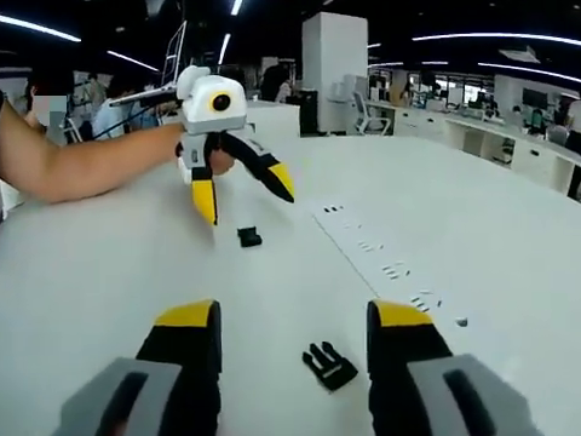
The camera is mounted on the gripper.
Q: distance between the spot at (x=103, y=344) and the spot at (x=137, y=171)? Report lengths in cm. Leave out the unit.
31.3
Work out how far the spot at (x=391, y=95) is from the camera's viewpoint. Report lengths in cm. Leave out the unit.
313.0
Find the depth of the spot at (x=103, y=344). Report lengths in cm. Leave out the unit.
12.7
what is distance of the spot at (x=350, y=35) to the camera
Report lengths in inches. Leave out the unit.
153.5
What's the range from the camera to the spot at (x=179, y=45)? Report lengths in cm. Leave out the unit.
68.9
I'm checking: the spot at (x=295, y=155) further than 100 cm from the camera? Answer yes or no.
no
